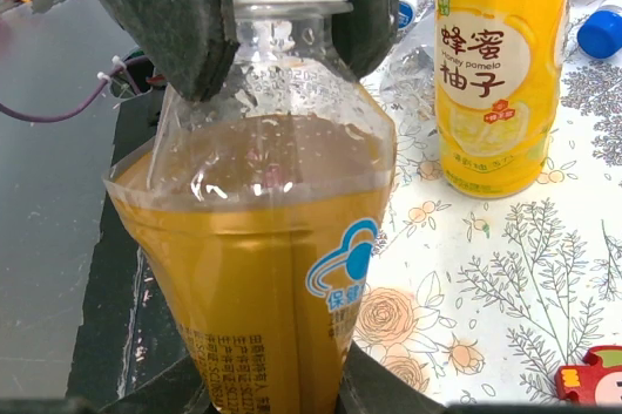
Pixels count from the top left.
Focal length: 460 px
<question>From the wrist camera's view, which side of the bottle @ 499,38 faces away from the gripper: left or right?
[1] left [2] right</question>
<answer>[2] right</answer>
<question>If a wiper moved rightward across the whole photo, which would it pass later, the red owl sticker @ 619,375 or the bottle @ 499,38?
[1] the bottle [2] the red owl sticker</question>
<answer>[2] the red owl sticker</answer>
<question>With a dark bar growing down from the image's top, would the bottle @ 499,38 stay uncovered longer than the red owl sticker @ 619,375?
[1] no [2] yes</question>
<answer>[1] no</answer>
